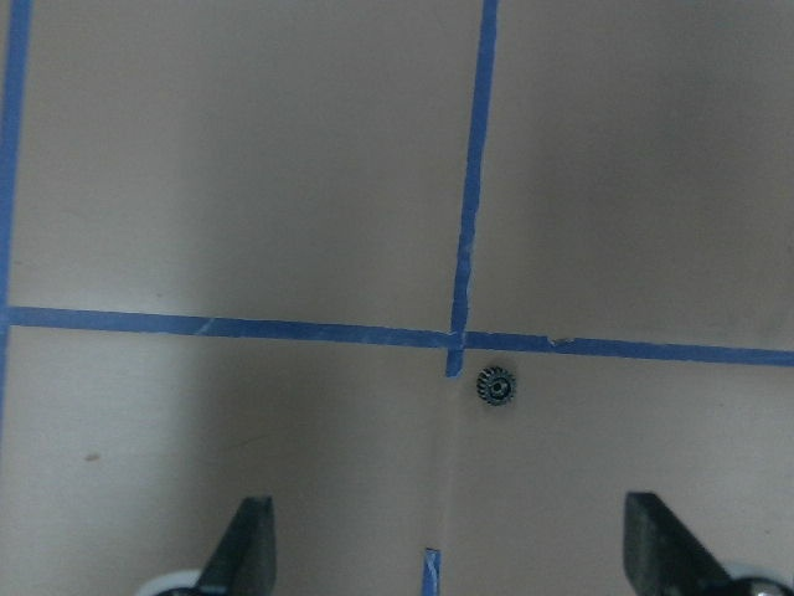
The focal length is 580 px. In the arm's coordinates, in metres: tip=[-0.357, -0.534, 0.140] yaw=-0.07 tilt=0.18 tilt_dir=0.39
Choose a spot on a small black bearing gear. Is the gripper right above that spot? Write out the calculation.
Small black bearing gear: at (494, 381)
Spot straight below the gripper: (378, 391)
Gap right in the picture: about 0.068 m
Gap up in the picture: about 0.004 m
Picture right, in the arm's axes = (cos(yaw), sin(yaw)) = (cos(-0.07), sin(-0.07)) = (0.998, -0.070)
Picture up, in the arm's axes = (-sin(yaw), cos(yaw)) = (0.070, 0.998)
Move = gap right * picture right + gap up * picture up = 0.068 * (0.998, -0.070) + 0.004 * (0.070, 0.998) = (0.068, -0.001) m
Goal = tip + move = (-0.357, -0.534) + (0.068, -0.001) = (-0.289, -0.535) m
Distance to move = sqrt(0.068^2 + (-0.001)^2) = 0.068 m
Lined up (within 0.02 m)? 0.068 >= 0.02, so no
